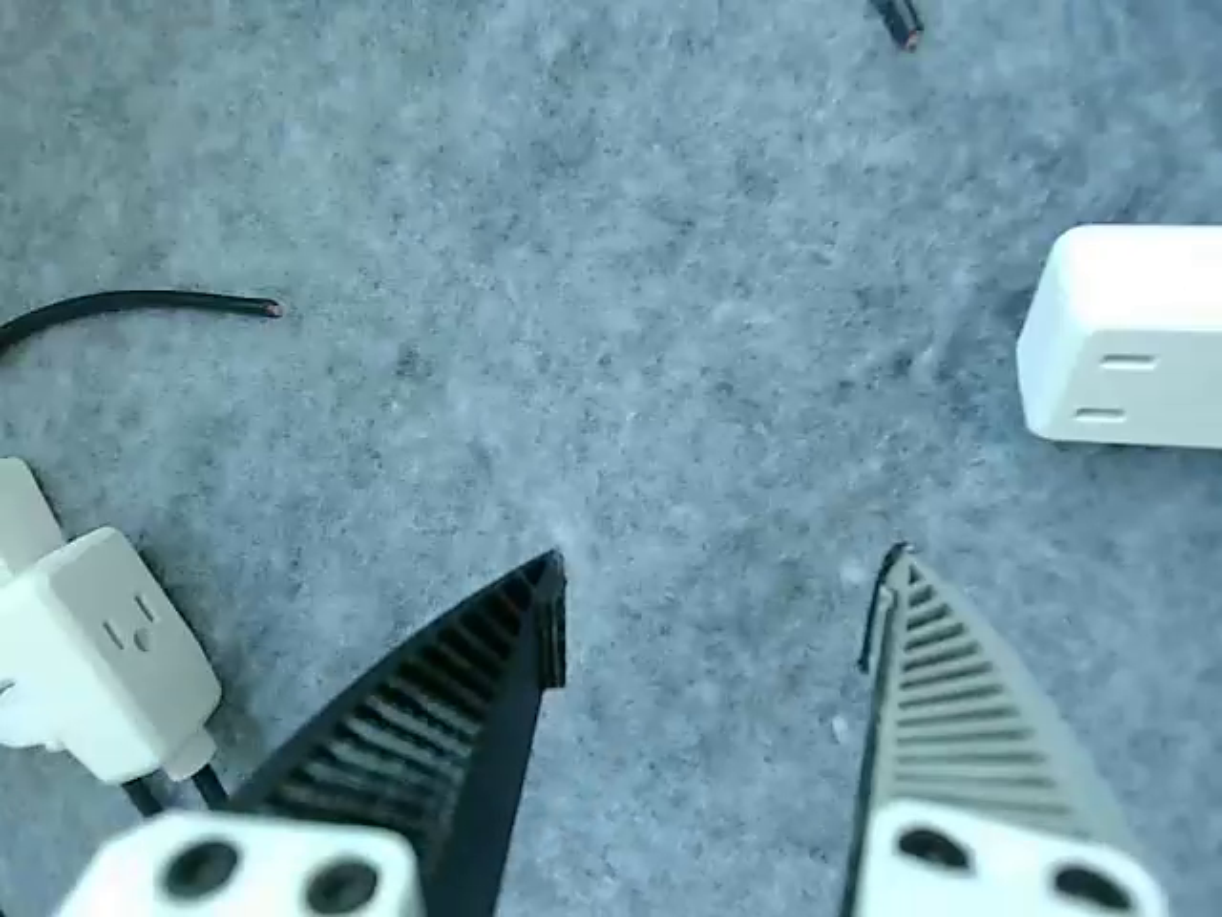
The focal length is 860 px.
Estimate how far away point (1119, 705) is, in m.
0.154
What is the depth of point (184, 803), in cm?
21.1
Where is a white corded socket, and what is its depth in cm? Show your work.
Pixel: (1121, 333)
Opposite edges: (1119, 226), (1119, 442)
Span in the image = 442 - 226 = 216 px
True span ≈ 3.4 cm
Distance = focal length * true span / span in the image = 860 * 3.4 / 216 = 13.5 cm
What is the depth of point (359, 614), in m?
0.192
